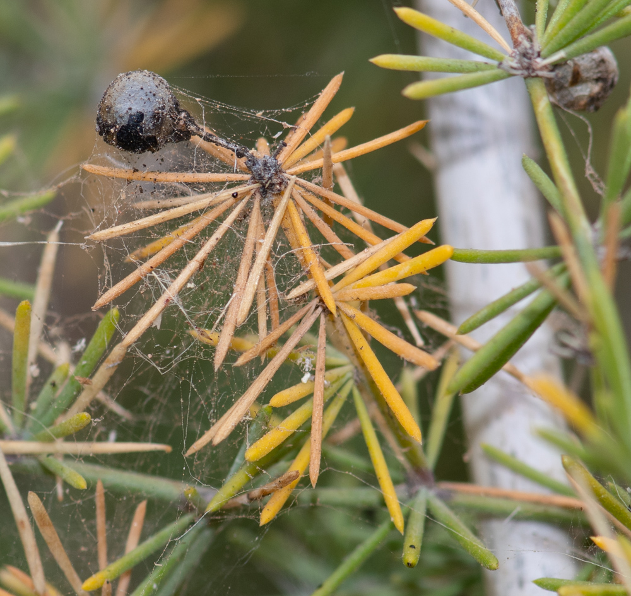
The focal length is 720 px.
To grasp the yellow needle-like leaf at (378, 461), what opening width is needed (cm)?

About 0.1 cm

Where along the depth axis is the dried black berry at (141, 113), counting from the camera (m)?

About 0.051 m

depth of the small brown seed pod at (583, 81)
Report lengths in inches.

About 2.5 in

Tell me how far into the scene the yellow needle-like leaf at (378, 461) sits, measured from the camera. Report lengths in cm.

About 5.6 cm

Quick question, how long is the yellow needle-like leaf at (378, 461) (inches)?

About 0.5 in

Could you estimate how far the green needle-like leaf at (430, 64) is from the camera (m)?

About 0.050 m

